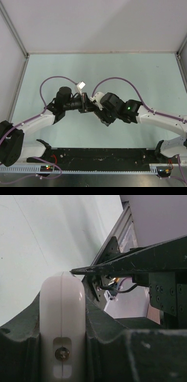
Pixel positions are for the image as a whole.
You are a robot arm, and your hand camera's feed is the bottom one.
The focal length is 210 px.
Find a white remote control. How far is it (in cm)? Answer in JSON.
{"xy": [61, 295], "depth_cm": 7.8}
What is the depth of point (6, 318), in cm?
8.8
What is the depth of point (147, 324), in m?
0.19
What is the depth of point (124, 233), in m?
0.68
